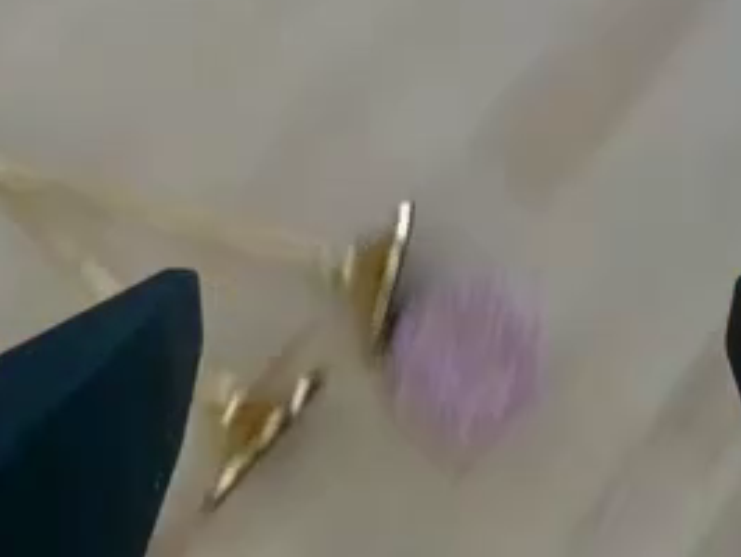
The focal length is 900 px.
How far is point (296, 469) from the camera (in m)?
0.37
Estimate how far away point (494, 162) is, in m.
0.40
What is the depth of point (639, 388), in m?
0.39
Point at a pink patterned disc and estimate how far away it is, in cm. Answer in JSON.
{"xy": [466, 349], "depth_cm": 34.5}
